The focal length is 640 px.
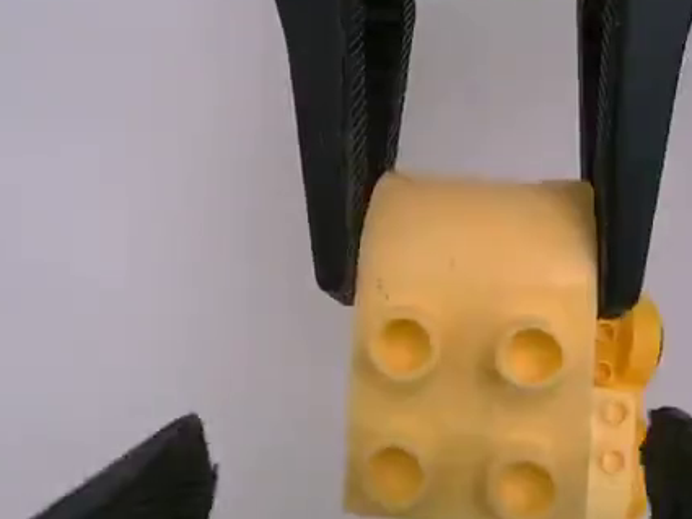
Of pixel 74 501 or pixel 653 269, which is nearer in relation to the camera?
pixel 74 501

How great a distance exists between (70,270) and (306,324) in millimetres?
101

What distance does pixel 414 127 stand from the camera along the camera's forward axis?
11.49 inches

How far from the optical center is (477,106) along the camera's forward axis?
294mm

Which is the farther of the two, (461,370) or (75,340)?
(75,340)

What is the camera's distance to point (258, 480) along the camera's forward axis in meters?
0.252

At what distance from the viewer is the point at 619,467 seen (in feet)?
0.690

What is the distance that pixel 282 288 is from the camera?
0.273 m

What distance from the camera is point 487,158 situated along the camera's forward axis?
0.286 m

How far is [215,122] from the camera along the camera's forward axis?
29.6 centimetres

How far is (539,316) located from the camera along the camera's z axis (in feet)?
0.249

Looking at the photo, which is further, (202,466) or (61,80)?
(61,80)

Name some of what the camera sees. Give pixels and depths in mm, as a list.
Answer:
- studded brick (466, 412): 80 mm

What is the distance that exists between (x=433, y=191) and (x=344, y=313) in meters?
0.182

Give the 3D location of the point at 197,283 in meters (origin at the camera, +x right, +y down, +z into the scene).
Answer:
(-0.061, 0.010, 0.275)

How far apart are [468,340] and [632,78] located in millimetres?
38

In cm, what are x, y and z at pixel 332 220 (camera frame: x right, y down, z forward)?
(-0.2, -0.5, 8.4)

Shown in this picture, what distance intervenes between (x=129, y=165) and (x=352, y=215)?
231 mm
